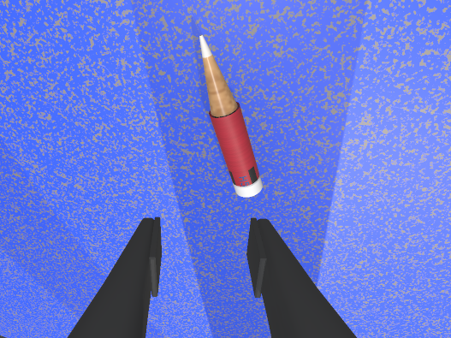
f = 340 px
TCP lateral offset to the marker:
right by 1.5 cm
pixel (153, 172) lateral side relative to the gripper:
left
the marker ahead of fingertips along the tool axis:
7.1 cm
